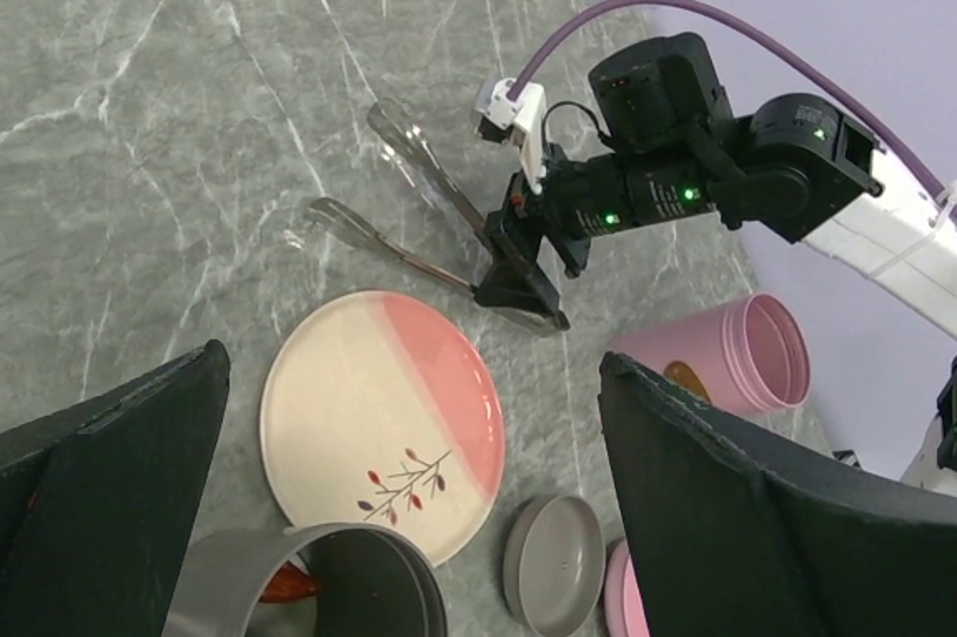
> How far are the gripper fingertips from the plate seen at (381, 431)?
From the end effector fingertips to the plate seen at (381, 431) it is 351 millimeters.
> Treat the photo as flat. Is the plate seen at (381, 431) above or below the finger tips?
In the photo, the plate seen at (381, 431) is below the finger tips.
